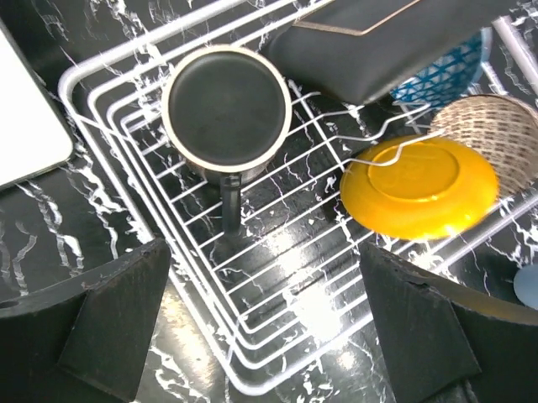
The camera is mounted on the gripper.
### Moving forward 9 centimetres along where it's aimed, does the hand stay short of the black mug at pixel (227, 101)?
yes

### how far do I still have to push forward to be even with the plate at pixel (440, 189)
Use centimeters. Roughly is fine. Leave out the unit.
13

### How far is the black mug at pixel (227, 101) displaced sideways from the gripper fingers (centimeters)? Roughly is fine.
3 left

### On which side, left or right, of the fingers is the plate at pixel (440, 189)?
right

